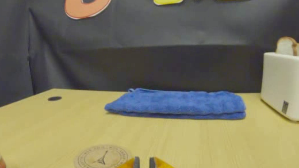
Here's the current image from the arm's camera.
What's the camera's distance to the round printed coaster at pixel x=101, y=160? Use cm. Number only. Answer: 26.1
distance from the spot at pixel x=217, y=156 to the spot at pixel x=29, y=60? Use cm. Number only. Answer: 106.4
what depth is the spot at pixel x=62, y=14 at
Use cm. Number only. Answer: 80.0
The spot at pixel x=295, y=9 or the spot at pixel x=62, y=164, farther from camera? Answer: spot at pixel x=295, y=9
Need the camera-distance difference: the spot at pixel x=29, y=60 minus the spot at pixel x=181, y=70. Use cm. Number only. Answer: 26.2
